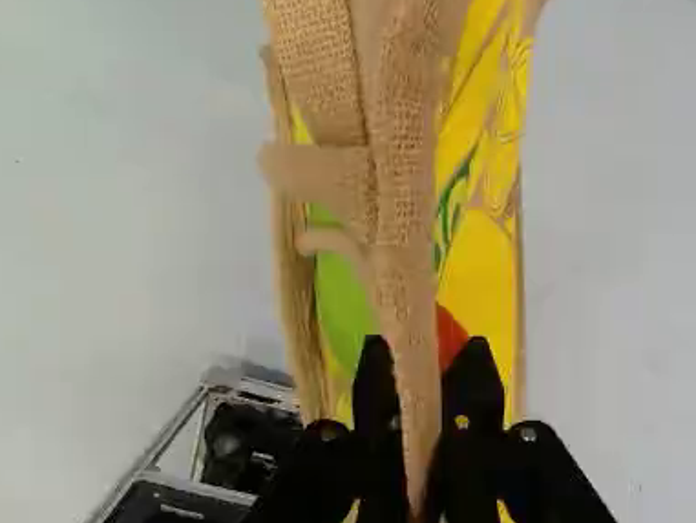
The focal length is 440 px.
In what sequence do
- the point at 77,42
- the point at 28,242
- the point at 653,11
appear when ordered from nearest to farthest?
1. the point at 653,11
2. the point at 77,42
3. the point at 28,242

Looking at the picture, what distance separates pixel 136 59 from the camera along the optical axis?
31.16 inches

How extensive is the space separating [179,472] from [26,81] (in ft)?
2.547

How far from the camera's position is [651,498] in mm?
911

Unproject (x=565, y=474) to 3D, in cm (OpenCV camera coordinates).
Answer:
(5.6, 5.5, 10.6)

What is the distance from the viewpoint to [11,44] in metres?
0.819

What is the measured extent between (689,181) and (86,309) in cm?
117.4

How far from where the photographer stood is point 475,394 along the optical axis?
0.442 feet

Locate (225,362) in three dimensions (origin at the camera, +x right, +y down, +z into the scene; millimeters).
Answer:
(-240, 205, 955)

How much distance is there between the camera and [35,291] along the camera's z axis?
966 mm

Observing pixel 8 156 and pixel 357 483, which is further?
pixel 8 156

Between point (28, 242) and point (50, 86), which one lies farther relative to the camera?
point (28, 242)

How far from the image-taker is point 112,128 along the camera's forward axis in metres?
0.837

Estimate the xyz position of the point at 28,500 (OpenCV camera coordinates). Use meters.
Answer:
(-0.719, 0.545, 1.147)

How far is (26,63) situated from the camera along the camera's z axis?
0.824 meters

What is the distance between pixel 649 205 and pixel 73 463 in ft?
4.332

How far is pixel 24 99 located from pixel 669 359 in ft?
4.260

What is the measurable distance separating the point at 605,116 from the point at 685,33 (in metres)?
0.181

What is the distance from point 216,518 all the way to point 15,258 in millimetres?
650

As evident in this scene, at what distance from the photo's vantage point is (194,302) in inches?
36.22

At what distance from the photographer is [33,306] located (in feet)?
3.206

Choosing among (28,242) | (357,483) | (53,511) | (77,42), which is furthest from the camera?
(53,511)

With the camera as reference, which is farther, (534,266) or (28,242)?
(28,242)
